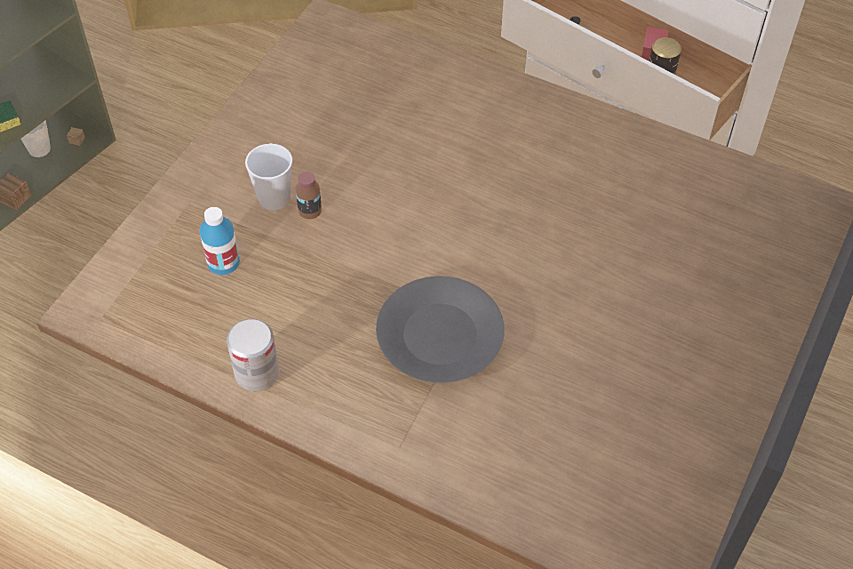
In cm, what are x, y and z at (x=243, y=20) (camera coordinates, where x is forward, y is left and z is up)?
(346.0, 51.3, 74.3)

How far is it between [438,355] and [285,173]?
0.426 meters

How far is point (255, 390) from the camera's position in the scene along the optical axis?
2009 mm

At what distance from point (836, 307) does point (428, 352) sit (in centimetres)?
76.9

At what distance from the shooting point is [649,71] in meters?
2.729

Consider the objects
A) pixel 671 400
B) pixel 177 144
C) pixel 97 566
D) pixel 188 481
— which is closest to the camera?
pixel 97 566

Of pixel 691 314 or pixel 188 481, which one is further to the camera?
pixel 188 481

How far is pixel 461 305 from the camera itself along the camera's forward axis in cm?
211.1

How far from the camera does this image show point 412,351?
81.03 inches

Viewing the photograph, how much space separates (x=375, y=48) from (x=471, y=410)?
2.817 feet

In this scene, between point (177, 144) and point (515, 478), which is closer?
point (515, 478)

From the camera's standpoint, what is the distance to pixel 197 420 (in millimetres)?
2716

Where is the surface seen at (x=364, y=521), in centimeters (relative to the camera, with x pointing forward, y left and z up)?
(257.5, 12.9, -49.5)

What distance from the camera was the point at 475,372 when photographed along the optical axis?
201.5 centimetres

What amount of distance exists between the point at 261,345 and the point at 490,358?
0.377 metres

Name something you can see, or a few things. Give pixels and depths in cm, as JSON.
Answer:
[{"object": "plate", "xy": [440, 329], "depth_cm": 208.4}, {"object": "can", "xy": [253, 355], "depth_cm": 192.9}]

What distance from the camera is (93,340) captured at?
2.075 metres

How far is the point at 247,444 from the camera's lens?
2680mm
